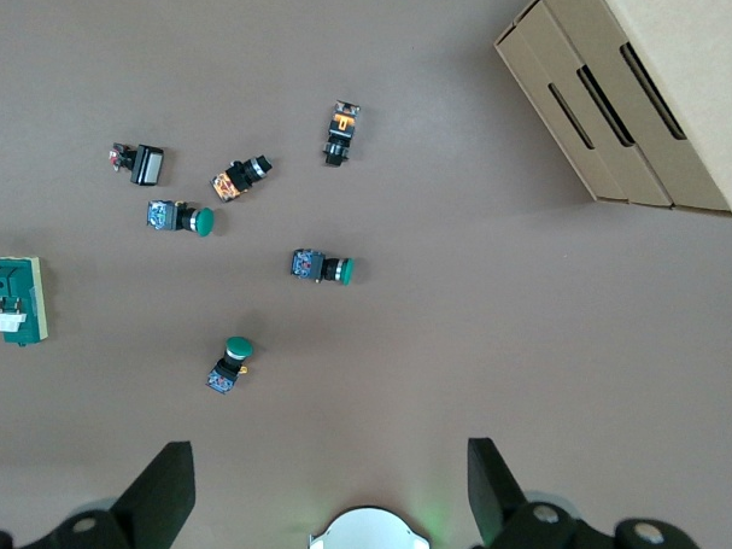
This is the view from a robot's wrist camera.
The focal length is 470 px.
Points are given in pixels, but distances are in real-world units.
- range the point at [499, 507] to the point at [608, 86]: 412 millimetres
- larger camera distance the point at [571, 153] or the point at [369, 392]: The point at [369, 392]
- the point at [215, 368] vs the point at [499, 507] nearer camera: The point at [499, 507]
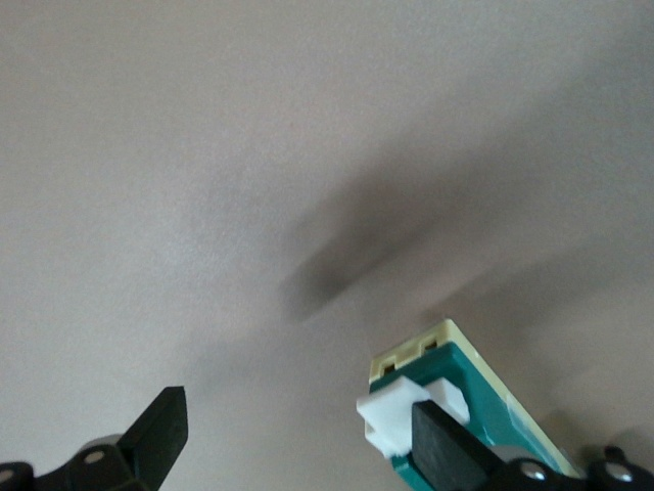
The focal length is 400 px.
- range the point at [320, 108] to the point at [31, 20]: 125 millimetres
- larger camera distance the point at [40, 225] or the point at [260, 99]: The point at [40, 225]
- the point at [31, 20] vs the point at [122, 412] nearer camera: The point at [31, 20]
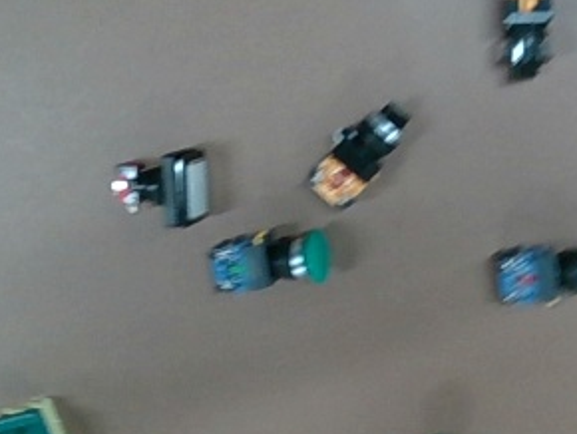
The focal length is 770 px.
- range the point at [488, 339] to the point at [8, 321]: 366 millimetres
